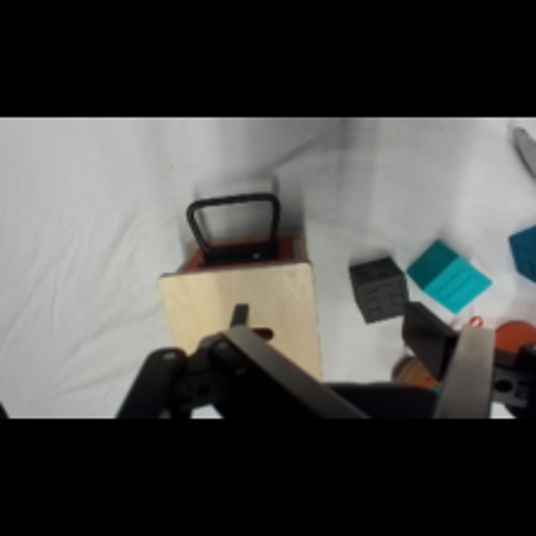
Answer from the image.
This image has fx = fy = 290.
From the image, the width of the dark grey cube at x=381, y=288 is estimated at 5.9 cm.
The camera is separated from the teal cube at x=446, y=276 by 33.7 cm.
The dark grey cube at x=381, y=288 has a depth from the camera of 34.6 cm.
